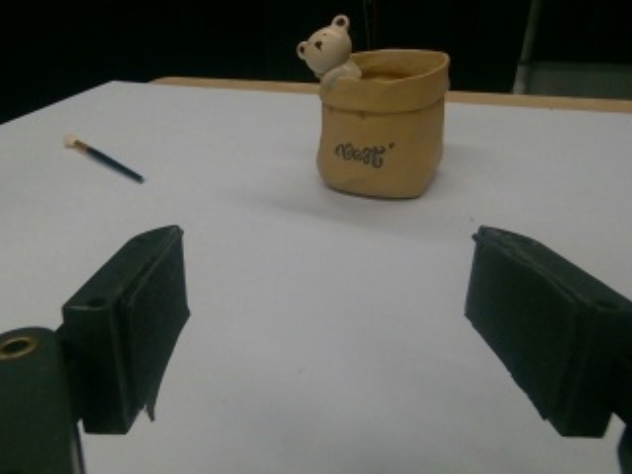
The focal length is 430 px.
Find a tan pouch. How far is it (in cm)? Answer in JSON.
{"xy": [378, 157], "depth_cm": 25.8}
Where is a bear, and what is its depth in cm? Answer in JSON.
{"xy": [322, 52], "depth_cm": 24.2}
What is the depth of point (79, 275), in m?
0.26
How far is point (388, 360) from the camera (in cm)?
17.7
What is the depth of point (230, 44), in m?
1.47
